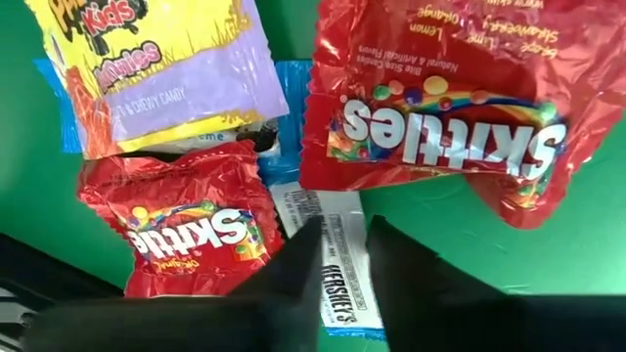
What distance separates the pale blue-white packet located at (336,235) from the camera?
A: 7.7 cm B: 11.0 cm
B: 11.0 cm
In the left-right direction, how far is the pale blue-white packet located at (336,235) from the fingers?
Left: 0.4 cm.
